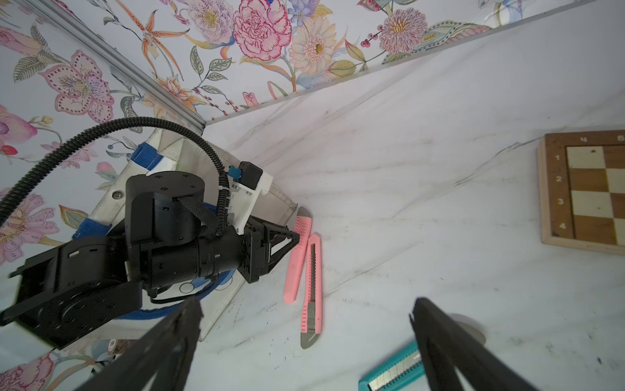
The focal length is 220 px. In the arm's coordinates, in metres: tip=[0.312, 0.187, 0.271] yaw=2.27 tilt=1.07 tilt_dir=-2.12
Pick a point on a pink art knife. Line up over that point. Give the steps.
Pink art knife: pixel (304, 220)
Spot straight below the gripper: (402, 320)
Error right in the picture ≈ -0.138 m
Error up in the picture ≈ 0.150 m
Picture right, in the arm's axes = (cos(yaw), sin(yaw)) = (cos(2.27), sin(2.27)) = (-0.644, 0.765)
Picture up, in the arm's axes = (-sin(yaw), cos(yaw)) = (-0.765, -0.644)
Move = error right × picture right + error up × picture up = -0.138 × (-0.644, 0.765) + 0.150 × (-0.765, -0.644) = (-0.026, -0.202) m
Target = tip + move = (0.312, 0.187) + (-0.026, -0.202) = (0.286, -0.015) m
Distance to move = √((-0.026)² + (-0.202)²) = 0.204 m
Lined up to begin with (within 0.02 m)? 0.204 ≥ 0.02, so no
